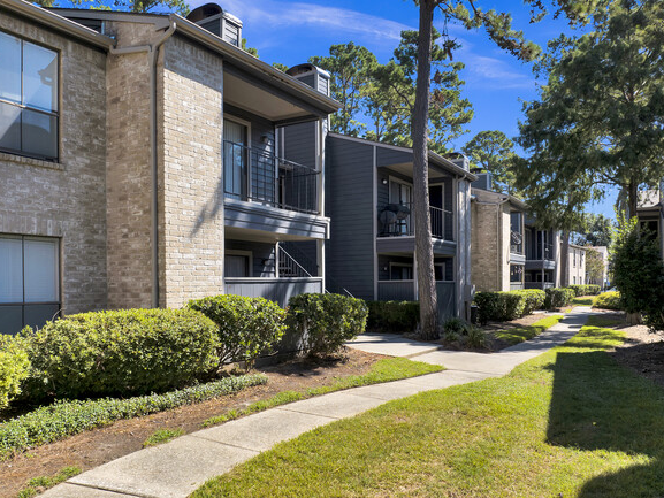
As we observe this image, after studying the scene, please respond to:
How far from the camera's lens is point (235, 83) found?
1127 cm

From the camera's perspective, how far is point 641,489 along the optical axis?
4243mm

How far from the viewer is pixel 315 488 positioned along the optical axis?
168 inches

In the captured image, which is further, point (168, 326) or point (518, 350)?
point (518, 350)

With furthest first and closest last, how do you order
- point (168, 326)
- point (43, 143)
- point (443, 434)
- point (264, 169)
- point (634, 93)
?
point (634, 93)
point (264, 169)
point (43, 143)
point (168, 326)
point (443, 434)

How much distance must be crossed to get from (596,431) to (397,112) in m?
30.4

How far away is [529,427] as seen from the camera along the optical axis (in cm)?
593

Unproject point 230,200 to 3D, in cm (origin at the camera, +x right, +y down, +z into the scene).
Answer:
(-211, -101, 1035)

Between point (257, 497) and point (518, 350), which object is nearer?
point (257, 497)

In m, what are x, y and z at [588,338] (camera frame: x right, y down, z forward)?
(7.87, 2.75, 15.49)

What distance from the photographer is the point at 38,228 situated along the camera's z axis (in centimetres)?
816

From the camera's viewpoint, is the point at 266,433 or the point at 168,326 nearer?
the point at 266,433

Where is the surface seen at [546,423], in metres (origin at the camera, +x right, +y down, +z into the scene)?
(2.61, 2.14, 6.15)

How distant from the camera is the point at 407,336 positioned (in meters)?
15.5

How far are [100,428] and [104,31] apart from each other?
7585 millimetres

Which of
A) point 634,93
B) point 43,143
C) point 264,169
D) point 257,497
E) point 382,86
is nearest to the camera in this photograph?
point 257,497

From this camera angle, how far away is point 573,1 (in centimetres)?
1463

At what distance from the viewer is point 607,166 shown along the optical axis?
64.0ft

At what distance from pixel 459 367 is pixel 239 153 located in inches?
284

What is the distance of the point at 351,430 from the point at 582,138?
64.7ft

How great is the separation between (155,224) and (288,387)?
3677 mm

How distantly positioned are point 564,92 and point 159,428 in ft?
68.3

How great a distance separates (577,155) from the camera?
2044cm
